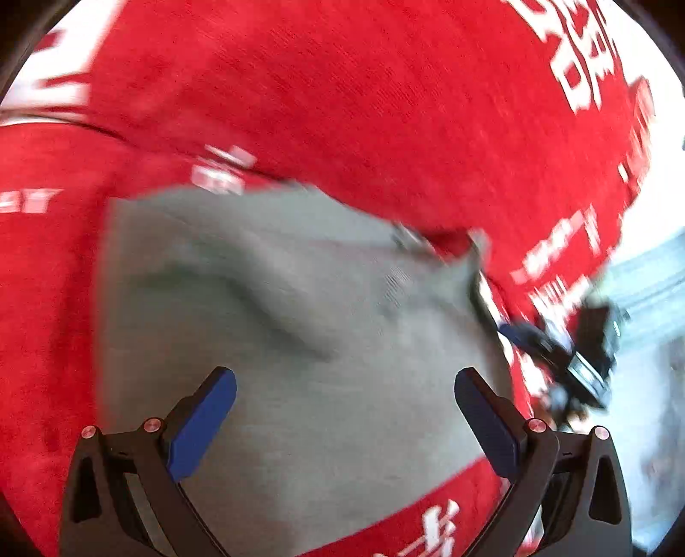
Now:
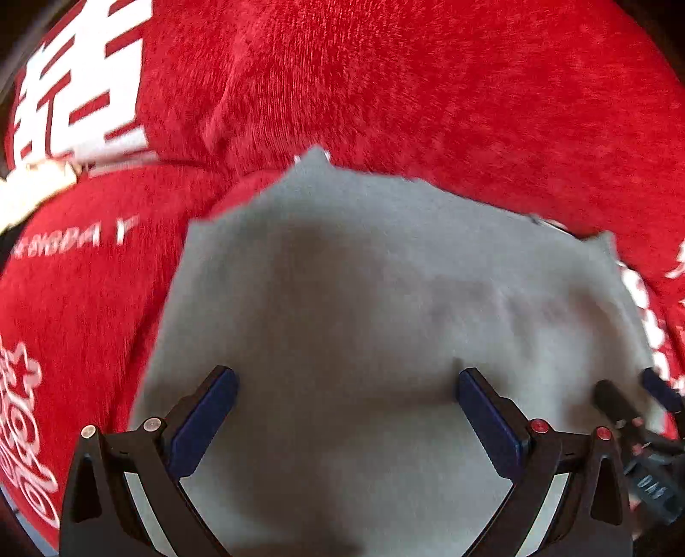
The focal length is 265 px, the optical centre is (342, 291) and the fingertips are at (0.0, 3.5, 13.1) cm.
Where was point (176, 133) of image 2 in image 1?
[110, 100]
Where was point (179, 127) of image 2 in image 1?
[115, 95]
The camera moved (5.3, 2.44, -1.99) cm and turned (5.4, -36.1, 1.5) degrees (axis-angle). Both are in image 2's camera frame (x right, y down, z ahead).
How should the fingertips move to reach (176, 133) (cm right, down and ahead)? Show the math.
Match in image 1: (110, 100)
Lens distortion: too large to triangulate
Estimated depth ≈ 17.3 cm
Right of the camera ≈ -15.1 cm
Down from the camera ≈ -14.3 cm
Offset = (right, down, depth) − fingertips = (-15.1, -14.3, 17.3) − (0.0, 3.5, 13.1) = (-15.1, -17.8, 4.2) cm
If I closed now, would that point be between the fingertips? no
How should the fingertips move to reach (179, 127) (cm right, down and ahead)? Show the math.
Match in image 1: (115, 95)
Lens distortion: too large to triangulate
Estimated depth ≈ 16.6 cm
Right of the camera ≈ -14.4 cm
Down from the camera ≈ -14.4 cm
Offset = (right, down, depth) − fingertips = (-14.4, -14.4, 16.6) − (0.0, 3.5, 13.1) = (-14.4, -17.9, 3.5) cm
If I closed now, would that point be between the fingertips? no
